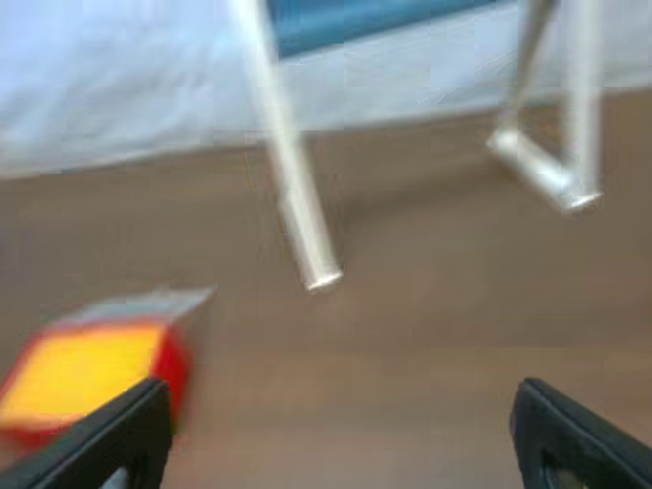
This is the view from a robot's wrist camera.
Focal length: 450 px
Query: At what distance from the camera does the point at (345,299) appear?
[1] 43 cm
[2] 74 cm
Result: 1
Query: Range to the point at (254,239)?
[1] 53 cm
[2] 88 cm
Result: 1
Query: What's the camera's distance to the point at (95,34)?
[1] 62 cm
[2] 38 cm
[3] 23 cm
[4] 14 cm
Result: 1
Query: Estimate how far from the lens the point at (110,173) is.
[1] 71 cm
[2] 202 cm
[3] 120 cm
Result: 1
